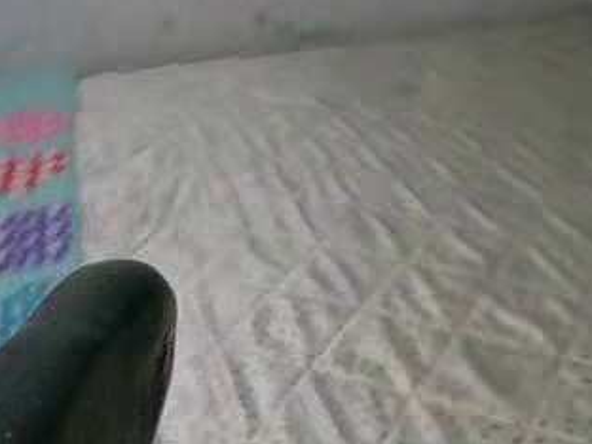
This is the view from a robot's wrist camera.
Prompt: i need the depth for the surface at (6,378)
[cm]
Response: 7.3 centimetres.

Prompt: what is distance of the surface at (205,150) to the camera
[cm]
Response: 110.9 centimetres.

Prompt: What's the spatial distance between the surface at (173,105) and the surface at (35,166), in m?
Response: 0.270 metres.

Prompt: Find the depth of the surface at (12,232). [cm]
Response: 93.6 centimetres.

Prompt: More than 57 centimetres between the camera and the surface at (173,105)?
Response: Yes.

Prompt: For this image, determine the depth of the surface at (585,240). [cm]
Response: 82.9 centimetres.

